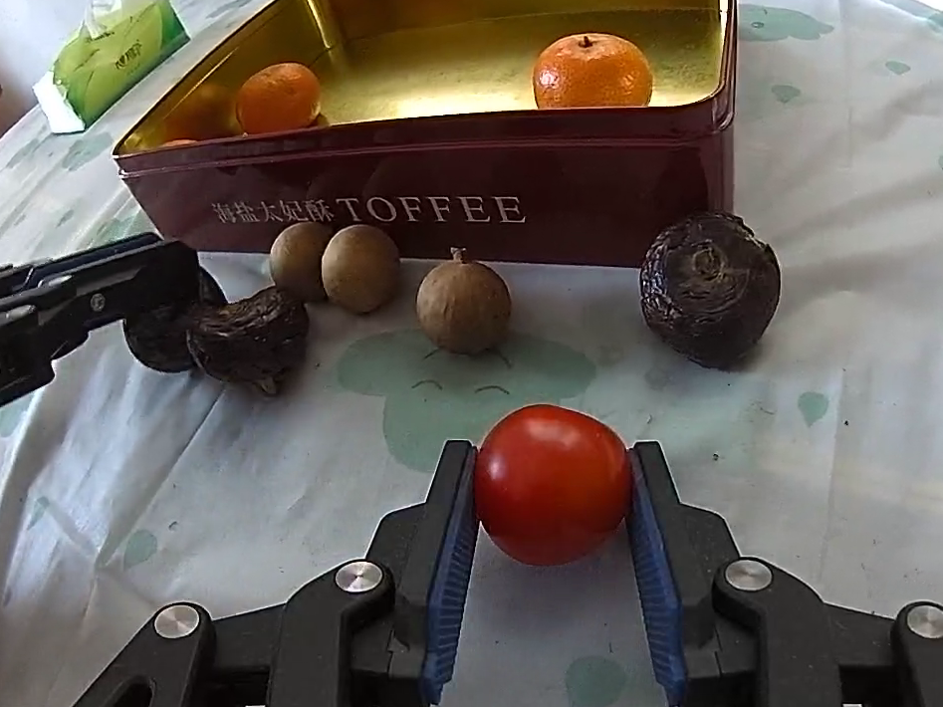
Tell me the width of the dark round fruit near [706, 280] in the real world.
Close to 34 mm.
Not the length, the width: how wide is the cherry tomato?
Just about 29 mm.
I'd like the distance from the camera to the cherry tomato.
It's 104 mm away.
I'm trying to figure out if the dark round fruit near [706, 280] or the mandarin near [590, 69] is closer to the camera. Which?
That would be the dark round fruit.
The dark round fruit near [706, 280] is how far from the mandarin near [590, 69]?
Approximately 94 mm.
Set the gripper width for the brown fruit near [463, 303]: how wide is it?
Best guess: 25 mm.
